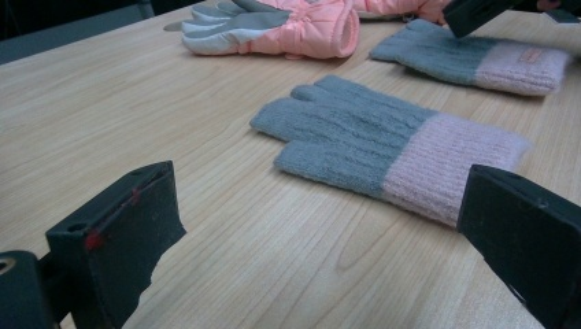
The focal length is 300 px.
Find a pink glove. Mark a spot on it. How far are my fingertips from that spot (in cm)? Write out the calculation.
Where the fingertips would meet: at (315, 184), depth ~ 11.4 cm
Pink glove: at (308, 28), depth ~ 27.9 cm
Ahead = object depth - fingertip depth = 27.9 - 11.4 = 16.5 cm
Right of the fingertips ~ 0.8 cm
Down from the fingertips ~ -13.6 cm
Distance = sqrt(ahead**2 + right**2 + down**2) = sqrt(16.5**2 + 0.8**2 + (-13.6)**2) = 21.4 cm
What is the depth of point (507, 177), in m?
0.075
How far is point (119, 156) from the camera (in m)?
0.207
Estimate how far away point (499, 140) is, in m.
0.159
